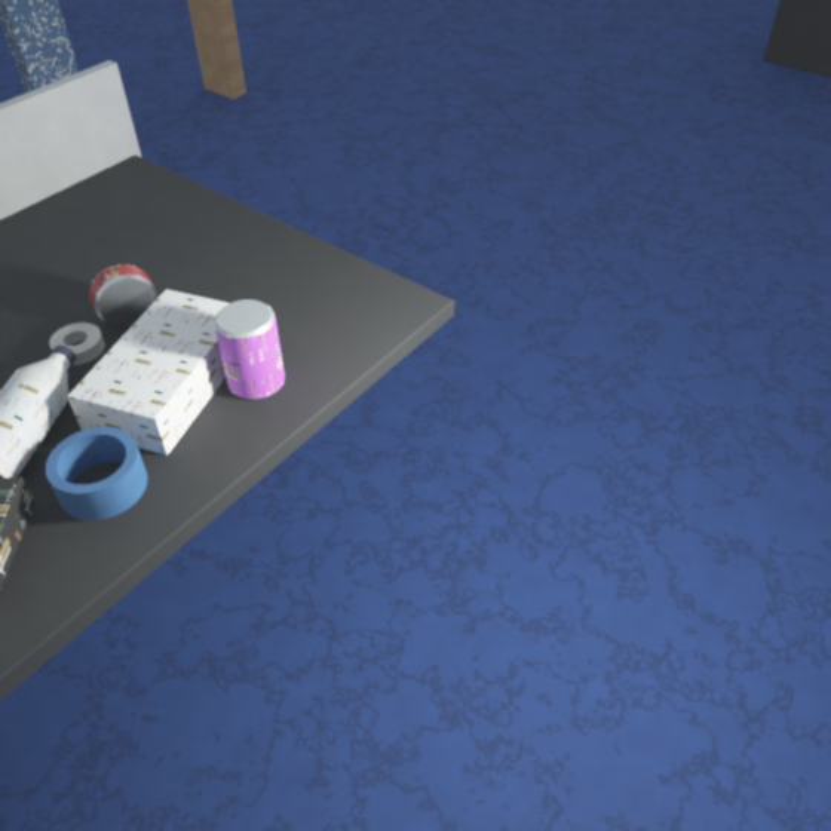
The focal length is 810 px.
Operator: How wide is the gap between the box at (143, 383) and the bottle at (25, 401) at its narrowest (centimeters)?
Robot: 2.6
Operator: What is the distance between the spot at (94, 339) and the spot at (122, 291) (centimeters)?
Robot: 7.5
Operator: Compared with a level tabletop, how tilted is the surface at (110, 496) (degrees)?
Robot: 90
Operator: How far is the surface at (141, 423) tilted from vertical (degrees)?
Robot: 1
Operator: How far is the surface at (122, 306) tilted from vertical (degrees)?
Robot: 0
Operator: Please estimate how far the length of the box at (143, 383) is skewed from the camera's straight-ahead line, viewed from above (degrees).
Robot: 19
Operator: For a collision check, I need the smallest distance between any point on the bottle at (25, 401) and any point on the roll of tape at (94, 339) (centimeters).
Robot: 1.7
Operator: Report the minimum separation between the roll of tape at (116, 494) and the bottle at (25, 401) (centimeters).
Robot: 4.0
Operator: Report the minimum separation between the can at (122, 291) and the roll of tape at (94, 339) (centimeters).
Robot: 1.2
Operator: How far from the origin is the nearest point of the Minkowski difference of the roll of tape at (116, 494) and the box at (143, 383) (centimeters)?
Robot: 1.6
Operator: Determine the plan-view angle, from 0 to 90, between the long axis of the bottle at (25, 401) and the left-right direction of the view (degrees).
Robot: 81
